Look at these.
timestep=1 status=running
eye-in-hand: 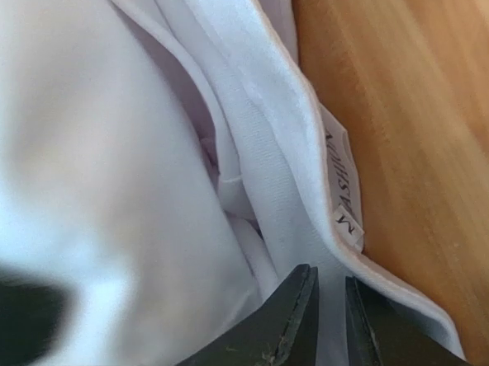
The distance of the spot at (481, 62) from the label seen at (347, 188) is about 5.2 cm.
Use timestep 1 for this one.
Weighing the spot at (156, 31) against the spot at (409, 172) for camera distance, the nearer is the spot at (409, 172).
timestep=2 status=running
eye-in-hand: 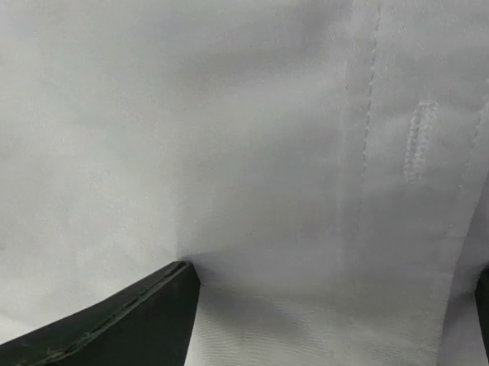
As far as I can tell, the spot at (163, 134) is 13.6 cm from the camera.
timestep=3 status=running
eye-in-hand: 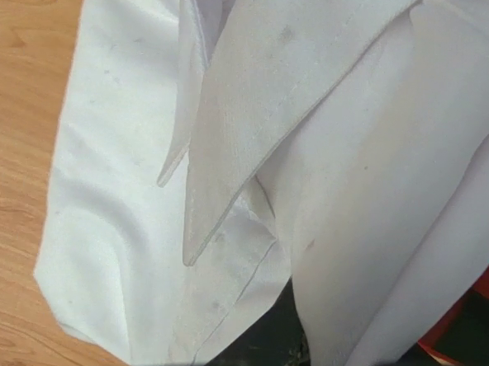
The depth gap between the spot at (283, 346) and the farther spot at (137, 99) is 19.0 cm.
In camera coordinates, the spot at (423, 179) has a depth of 8.9 cm.
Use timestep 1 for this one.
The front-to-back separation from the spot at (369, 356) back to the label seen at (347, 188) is 3.7 cm.
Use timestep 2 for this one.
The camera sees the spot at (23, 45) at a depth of 14.0 cm.
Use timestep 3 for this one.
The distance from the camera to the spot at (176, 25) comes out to 27.0 cm.
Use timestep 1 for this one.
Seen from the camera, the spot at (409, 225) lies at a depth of 11.1 cm.
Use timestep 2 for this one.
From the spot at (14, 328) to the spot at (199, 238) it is 7.6 cm.
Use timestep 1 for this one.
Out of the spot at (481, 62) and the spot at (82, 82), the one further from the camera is the spot at (82, 82).
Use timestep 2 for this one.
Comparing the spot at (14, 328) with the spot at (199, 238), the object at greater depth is the spot at (14, 328).
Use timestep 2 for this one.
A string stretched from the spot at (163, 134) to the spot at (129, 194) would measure 2.1 cm.
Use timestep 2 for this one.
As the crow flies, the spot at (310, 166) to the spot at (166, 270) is 4.7 cm.
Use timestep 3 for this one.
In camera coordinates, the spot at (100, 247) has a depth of 28.5 cm.
